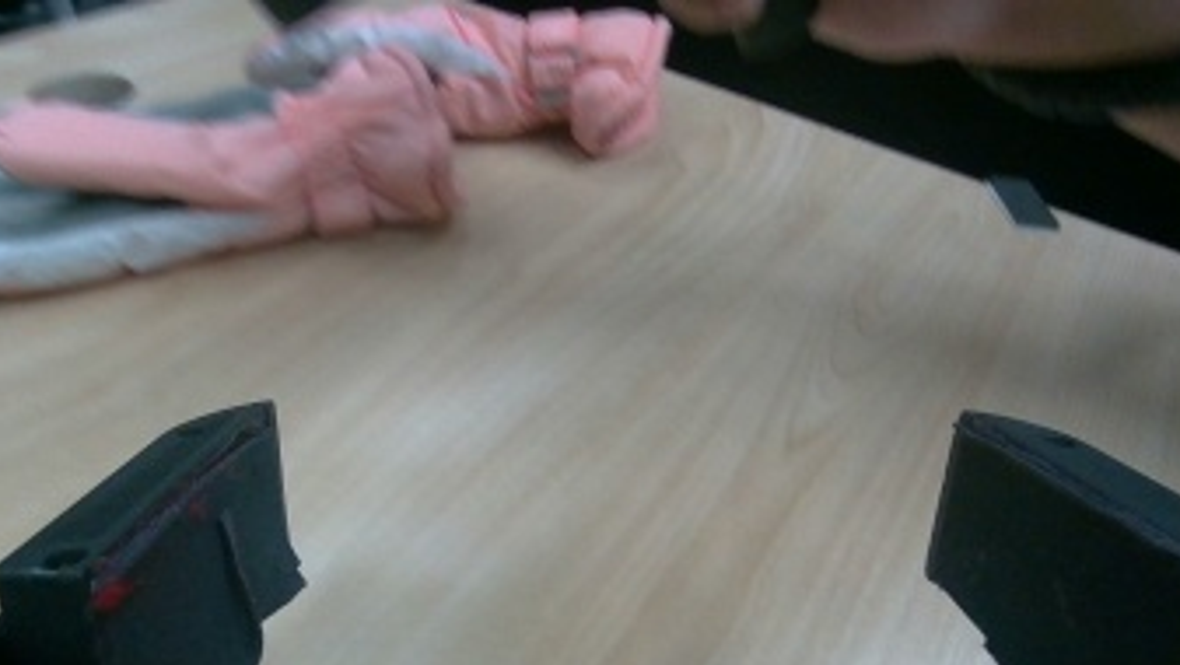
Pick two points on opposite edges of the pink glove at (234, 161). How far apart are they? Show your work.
Real size ≈ 13.7 cm
Opposite edges: (61, 186), (446, 131)
Size in the image = √((446 − 61)² + (186 − 131)²) = 389 px
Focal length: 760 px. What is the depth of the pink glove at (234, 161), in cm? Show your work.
Distance = focal length × real size ÷ size in the image = 760 × 13.7 ÷ 389 = 26.8 cm
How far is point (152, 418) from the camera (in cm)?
24.4
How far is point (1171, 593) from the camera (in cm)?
6.3
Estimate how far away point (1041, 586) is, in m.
0.08
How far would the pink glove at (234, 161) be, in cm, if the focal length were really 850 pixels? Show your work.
Distance = focal length × real size ÷ size in the image = 850 × 13.7 ÷ 389 = 29.9 cm
